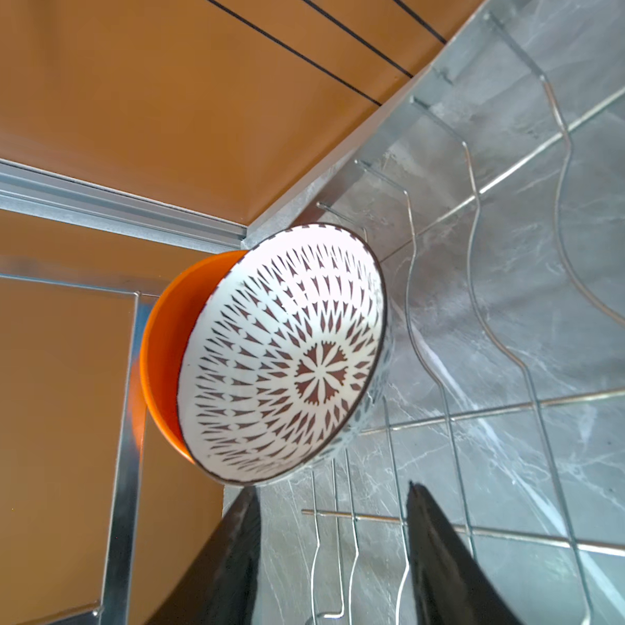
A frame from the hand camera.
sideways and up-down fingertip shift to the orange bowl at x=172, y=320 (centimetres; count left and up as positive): [7.9, 0.1]
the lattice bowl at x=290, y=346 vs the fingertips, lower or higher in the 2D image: higher
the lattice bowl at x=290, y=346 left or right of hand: left
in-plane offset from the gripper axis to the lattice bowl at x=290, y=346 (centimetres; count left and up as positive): [2.2, -2.2]
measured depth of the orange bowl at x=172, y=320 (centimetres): 17.7
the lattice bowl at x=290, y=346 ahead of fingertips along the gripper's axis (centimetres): 10.6
